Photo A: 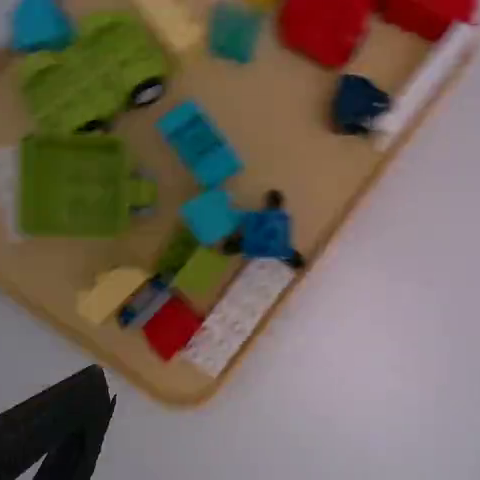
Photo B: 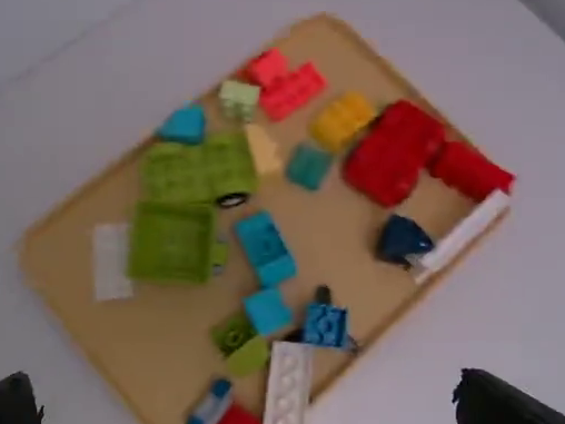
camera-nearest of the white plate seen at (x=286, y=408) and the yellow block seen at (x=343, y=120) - the white plate
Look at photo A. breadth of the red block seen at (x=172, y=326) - 38 millimetres
